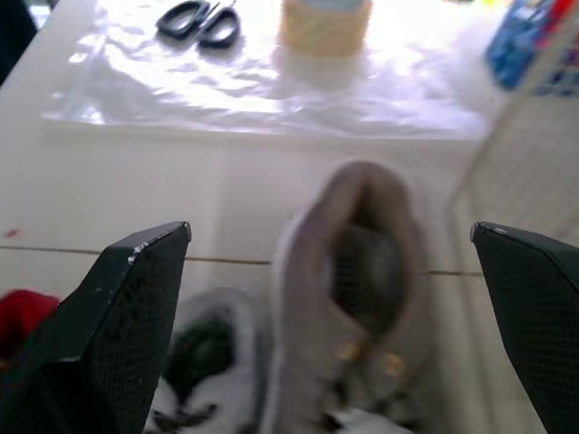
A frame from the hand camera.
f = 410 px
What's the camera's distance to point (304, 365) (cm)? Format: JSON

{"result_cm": 16.3}

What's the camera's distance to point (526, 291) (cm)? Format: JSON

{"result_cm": 7.8}

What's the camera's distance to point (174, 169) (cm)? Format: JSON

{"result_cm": 28.8}

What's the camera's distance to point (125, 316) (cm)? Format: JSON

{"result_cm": 6.6}

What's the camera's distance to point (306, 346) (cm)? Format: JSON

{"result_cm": 16.4}

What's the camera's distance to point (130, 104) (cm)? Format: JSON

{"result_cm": 31.6}

